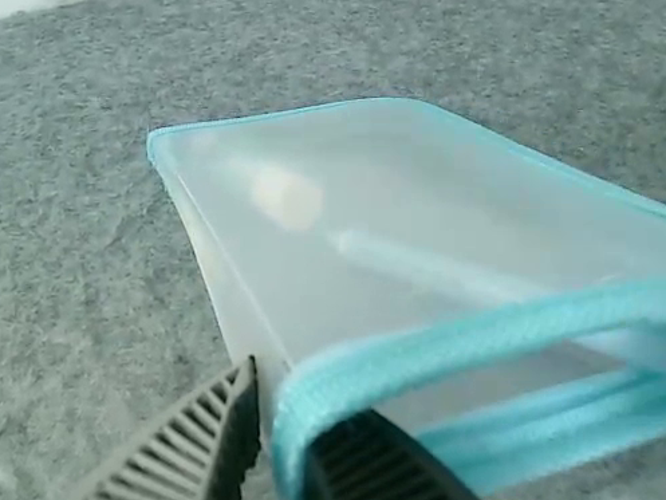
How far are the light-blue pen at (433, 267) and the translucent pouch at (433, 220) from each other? 24 mm
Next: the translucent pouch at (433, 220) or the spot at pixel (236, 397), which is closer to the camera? the spot at pixel (236, 397)
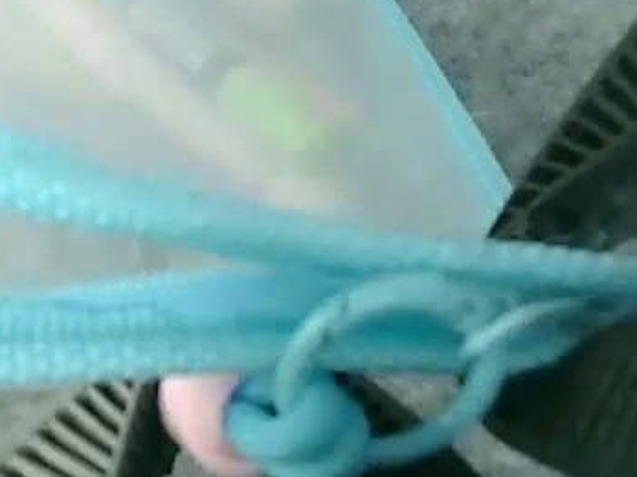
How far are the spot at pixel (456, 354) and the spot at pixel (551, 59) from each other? 149 mm
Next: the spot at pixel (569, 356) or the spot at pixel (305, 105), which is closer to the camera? the spot at pixel (569, 356)
